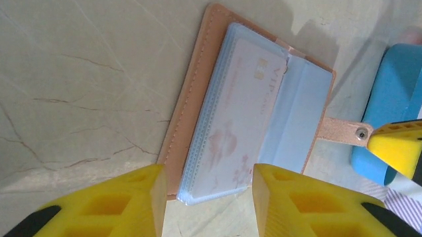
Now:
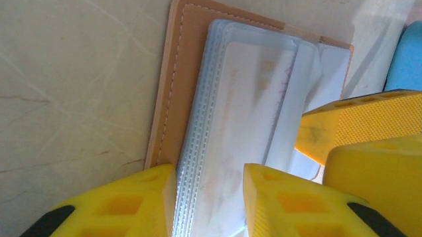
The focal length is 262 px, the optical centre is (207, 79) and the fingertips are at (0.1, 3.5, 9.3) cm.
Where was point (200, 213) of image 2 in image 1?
[204, 164]
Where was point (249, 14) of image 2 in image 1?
[252, 24]
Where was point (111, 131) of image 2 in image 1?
[153, 96]
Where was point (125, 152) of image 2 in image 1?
[160, 113]
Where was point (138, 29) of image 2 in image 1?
[176, 32]
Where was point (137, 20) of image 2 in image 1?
[175, 27]
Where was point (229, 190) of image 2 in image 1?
[227, 150]
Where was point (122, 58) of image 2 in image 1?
[164, 50]
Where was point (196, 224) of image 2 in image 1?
[203, 173]
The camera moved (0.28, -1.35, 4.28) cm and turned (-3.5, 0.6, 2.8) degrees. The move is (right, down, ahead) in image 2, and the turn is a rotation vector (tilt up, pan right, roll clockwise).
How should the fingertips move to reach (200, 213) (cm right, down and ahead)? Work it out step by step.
Match in image 1: (204, 164)
Lens distortion: small
Without the rotation = (204, 164) rotated by (3.5, -0.6, -2.8) degrees = (205, 147)
Shift in y = 147 - 213 = -66 px
Pixels from centre = 147 - 79 = 68 px
Depth = (focal length * move down - pixels from centre * move ahead) / shift = (262 * (-1.35) - 68 * 4.28) / (-66) = (-353.7 - 291.04) / (-66) = -644.74 / (-66) = 9.8 cm
Right of the camera = (x - centre x) * depth / focal length = (200 - 207) * 9.8 / 262 = -0.3 cm
Down from the camera = (y - centre y) * depth / focal length = (213 - 79) * 9.8 / 262 = 5.0 cm
From the fingertips = (right, down, depth) - fingertips = (-0.3, 5.0, 9.8) - (0.1, 3.5, 9.3) = (-0.4, 1.5, 0.5) cm
Would closing now pinch that exact spot? maybe
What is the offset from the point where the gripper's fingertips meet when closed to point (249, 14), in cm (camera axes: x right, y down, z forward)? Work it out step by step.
Match in image 1: (252, 24)
Lens distortion: small
Without the rotation = (252, 24) rotated by (3.5, -0.6, -2.8) degrees = (247, 5)
Shift in y = 5 - 14 = -9 px, too small to triangulate
Depth: about 10.4 cm
Right of the camera = (x - centre x) * depth / focal length = (249 - 207) * 10.4 / 262 = 1.7 cm
Down from the camera = (y - centre y) * depth / focal length = (14 - 79) * 10.4 / 262 = -2.6 cm
From the fingertips = (right, down, depth) - fingertips = (1.7, -2.6, 10.4) - (0.1, 3.5, 9.3) = (1.6, -6.1, 1.1) cm
Would closing now pinch that exact spot? no
